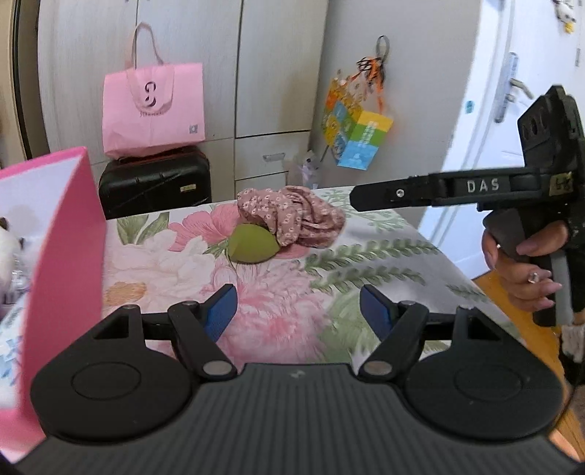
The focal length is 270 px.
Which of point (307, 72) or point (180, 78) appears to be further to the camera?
point (307, 72)

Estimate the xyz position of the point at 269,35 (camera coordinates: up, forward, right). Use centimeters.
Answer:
(65.9, 77.6, -9.3)

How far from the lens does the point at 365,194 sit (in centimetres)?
17.8

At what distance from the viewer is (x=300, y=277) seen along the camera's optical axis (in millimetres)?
274

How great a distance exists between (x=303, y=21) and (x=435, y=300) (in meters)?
0.99

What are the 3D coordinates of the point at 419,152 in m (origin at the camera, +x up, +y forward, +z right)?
(0.194, 0.651, 0.327)

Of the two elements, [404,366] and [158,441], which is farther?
[404,366]

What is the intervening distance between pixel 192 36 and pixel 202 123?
310 millimetres

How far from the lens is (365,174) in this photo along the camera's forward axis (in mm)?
868

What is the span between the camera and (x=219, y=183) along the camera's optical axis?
103.8 cm

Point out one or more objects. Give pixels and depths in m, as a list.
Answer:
- green soft ball (252, 244): 0.267 m
- pink box (62, 256): 0.140 m
- crumpled pink floral cloth (294, 217): 0.267 m
- pink paper bag (154, 110): 0.644 m
- flowered tablecloth (369, 263): 0.302 m
- black suitcase (154, 183): 0.670 m

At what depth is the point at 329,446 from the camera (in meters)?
0.04

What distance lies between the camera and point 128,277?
23.5cm

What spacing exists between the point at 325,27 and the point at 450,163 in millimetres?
740

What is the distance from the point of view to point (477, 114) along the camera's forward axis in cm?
52.8

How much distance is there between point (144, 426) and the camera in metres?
0.04

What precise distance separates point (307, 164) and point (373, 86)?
460 millimetres

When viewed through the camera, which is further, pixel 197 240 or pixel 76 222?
pixel 197 240
